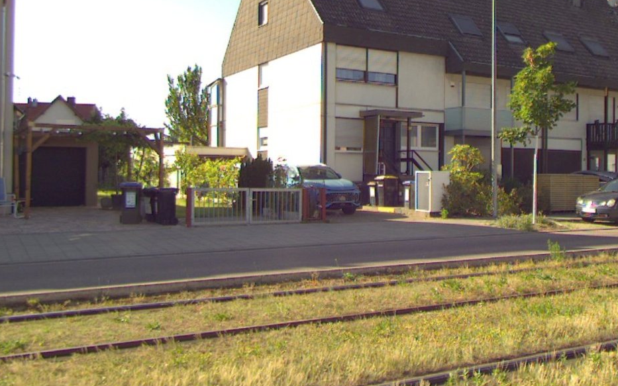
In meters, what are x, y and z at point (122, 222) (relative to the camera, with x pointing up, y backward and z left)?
(-0.68, -16.65, 4.63)

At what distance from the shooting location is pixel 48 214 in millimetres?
18267

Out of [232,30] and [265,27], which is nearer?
[265,27]

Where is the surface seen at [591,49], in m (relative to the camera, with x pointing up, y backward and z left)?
(7.03, -32.38, -14.51)

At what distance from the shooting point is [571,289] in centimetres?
777

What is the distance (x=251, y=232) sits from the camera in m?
14.8

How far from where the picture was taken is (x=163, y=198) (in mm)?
17229

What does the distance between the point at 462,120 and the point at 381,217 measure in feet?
33.4

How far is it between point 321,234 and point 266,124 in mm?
15261

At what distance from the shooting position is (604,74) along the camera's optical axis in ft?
101

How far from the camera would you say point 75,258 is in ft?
36.6

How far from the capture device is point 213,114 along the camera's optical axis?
3446 centimetres

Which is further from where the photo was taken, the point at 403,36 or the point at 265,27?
the point at 265,27

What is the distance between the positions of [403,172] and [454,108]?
12.5 ft

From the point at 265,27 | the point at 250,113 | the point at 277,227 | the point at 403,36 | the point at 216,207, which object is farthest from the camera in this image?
the point at 250,113

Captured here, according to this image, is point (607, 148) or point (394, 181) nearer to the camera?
point (394, 181)

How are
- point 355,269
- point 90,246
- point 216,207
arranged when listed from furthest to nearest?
point 216,207 > point 90,246 > point 355,269

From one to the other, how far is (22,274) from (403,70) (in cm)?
2004

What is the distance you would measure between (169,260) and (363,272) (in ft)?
11.3

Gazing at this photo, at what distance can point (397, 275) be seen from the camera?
8.59 meters

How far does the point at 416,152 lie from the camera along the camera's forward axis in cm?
2742

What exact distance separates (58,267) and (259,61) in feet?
70.6

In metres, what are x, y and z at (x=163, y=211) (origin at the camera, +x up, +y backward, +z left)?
(-0.45, -17.13, 3.72)
